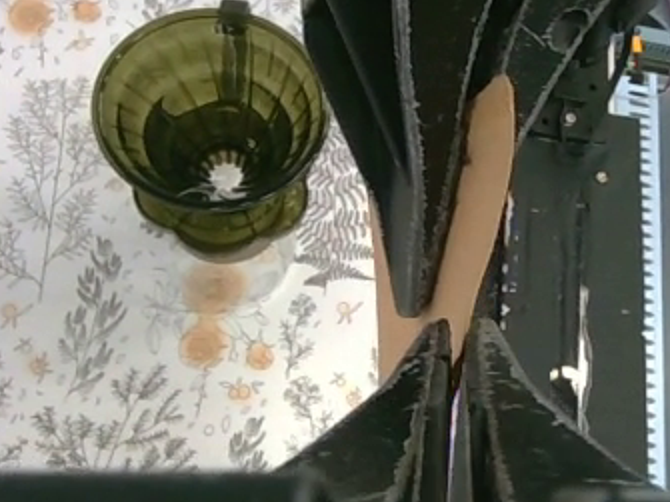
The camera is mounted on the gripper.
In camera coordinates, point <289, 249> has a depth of 57 cm.
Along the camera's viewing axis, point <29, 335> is 54 cm out.
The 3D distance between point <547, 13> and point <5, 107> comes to 53 cm.
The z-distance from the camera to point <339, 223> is 58 cm.
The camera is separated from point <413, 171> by 16 cm.
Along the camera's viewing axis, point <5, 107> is 59 cm out.
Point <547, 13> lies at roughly 14 cm from the camera.
